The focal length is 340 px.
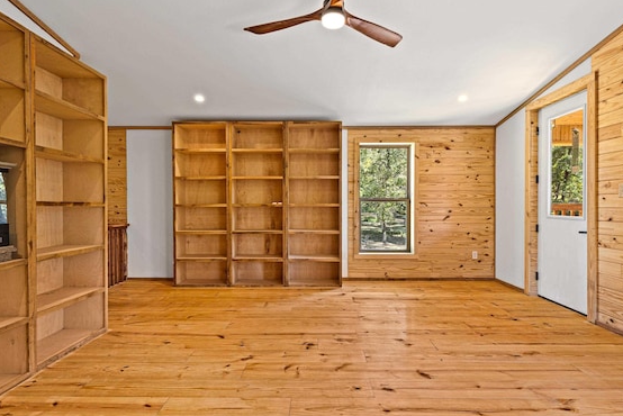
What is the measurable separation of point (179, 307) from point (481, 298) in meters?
3.51

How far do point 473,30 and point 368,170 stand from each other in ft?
7.95

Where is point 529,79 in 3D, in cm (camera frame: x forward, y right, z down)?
(374, 242, -143)

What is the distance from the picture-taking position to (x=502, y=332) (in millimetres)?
2948

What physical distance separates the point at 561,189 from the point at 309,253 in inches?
126

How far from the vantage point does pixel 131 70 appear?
12.1ft

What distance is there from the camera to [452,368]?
7.48ft

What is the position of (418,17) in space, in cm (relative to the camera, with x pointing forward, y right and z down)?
(286, 91, -161)

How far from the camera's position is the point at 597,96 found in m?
3.19

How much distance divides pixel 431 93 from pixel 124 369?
13.5ft

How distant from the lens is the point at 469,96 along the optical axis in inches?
163

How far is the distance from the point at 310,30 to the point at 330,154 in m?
2.04

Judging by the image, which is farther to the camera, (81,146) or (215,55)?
(215,55)

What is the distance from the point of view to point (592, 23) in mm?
2880

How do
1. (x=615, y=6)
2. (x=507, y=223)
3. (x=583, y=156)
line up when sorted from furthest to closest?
(x=507, y=223) > (x=583, y=156) > (x=615, y=6)

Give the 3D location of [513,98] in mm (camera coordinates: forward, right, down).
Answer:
(4168, 2495, -1355)

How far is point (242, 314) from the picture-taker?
3.48m

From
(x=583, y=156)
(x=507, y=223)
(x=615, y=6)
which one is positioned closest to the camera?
(x=615, y=6)

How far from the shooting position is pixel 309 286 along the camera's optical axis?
463 cm

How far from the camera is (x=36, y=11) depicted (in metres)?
2.84

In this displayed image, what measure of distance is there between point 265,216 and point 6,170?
3101 mm

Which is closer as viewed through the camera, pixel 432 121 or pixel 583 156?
pixel 583 156
